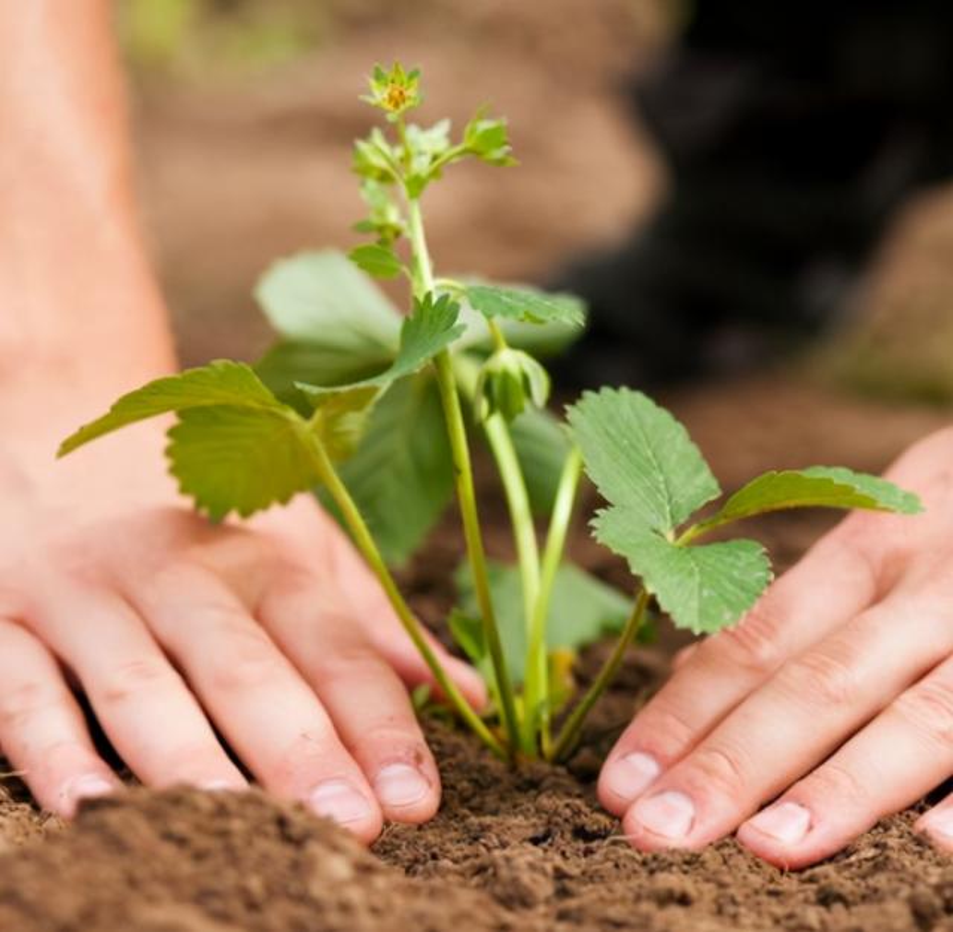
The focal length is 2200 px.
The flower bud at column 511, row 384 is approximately 1.6 centimeters in width.
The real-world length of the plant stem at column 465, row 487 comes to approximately 12.3 centimeters.
